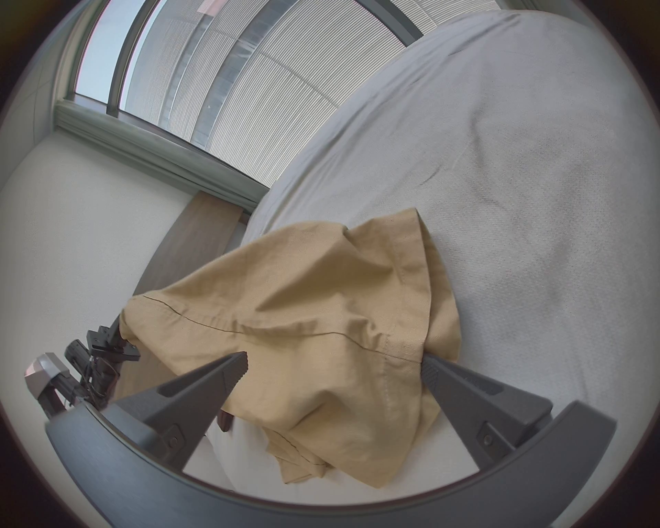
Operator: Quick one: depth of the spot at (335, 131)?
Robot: 512 millimetres.
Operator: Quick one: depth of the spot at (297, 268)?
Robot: 136 millimetres.
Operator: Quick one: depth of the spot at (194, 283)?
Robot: 191 millimetres.
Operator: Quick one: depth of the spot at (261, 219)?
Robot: 849 millimetres.
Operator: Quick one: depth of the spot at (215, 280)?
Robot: 185 millimetres.
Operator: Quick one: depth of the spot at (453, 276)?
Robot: 108 millimetres.
